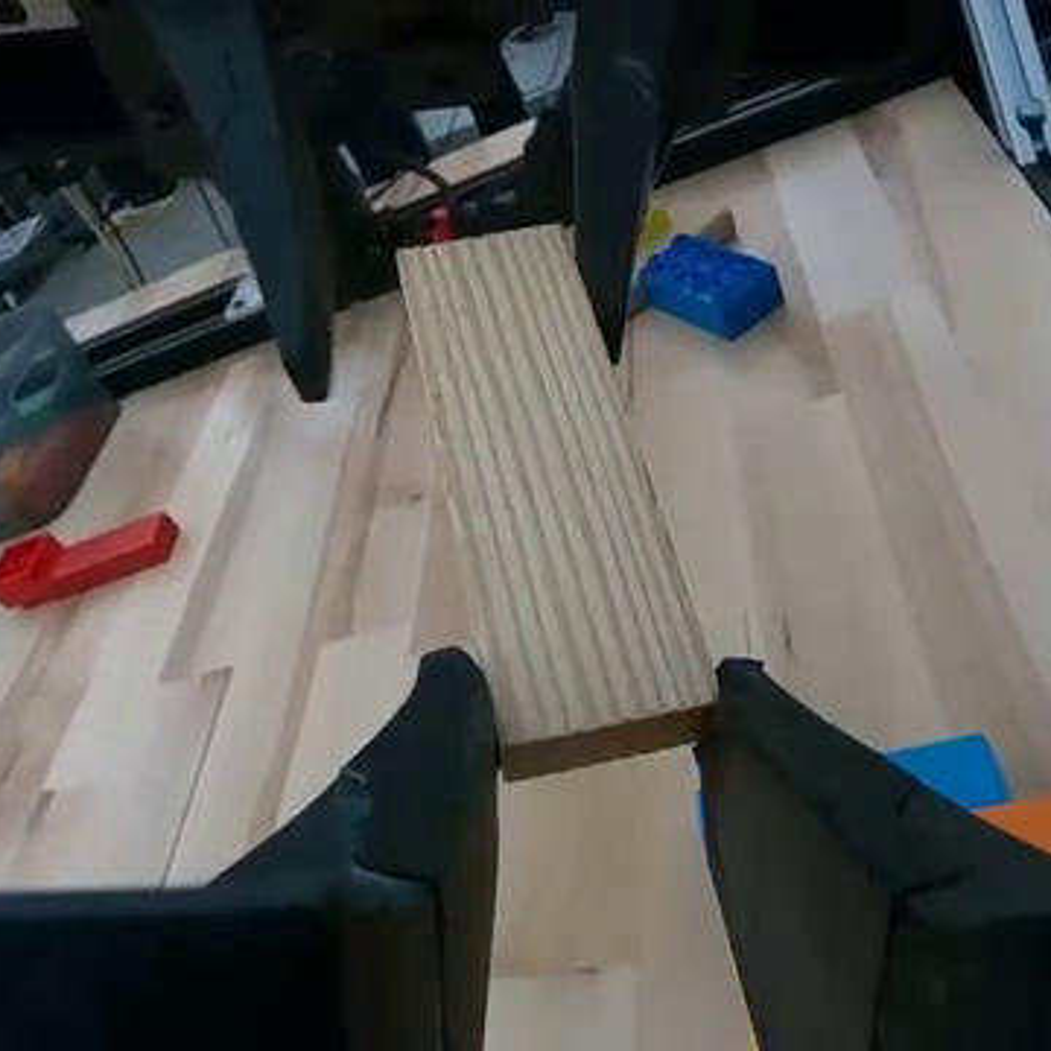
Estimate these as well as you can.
> Tell me how wide the wooden slat at x=588, y=629 is. Use millimetres. Answer in JSON.
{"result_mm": 23}
> What's the distance from my viewpoint to the wooden slat at x=588, y=629? Use millimetres. Answer in JSON.
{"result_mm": 101}
